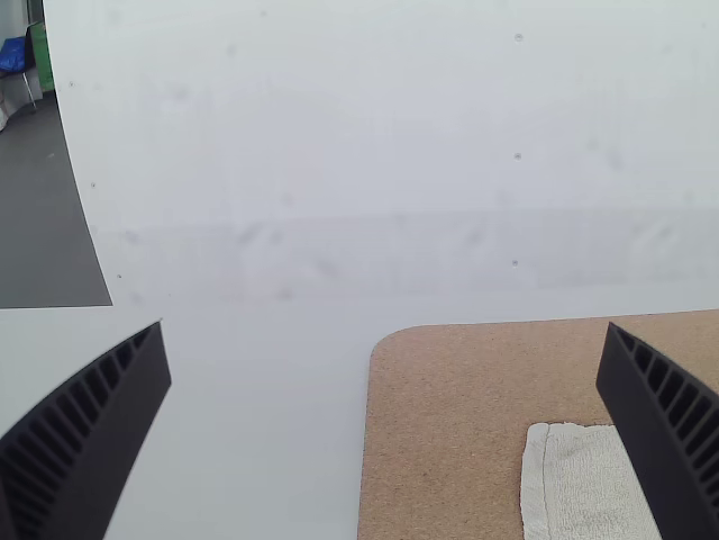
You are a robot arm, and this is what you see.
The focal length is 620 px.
Camera-to-pixel x=553, y=466 range? I need it in m. -> Approximately 0.337 m.
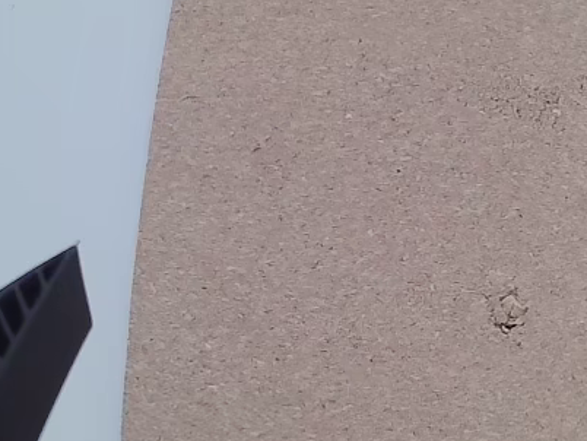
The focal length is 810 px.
Camera-to-white desk at x=6, y=47 range? I need it in m. -> Approximately 0.277 m.
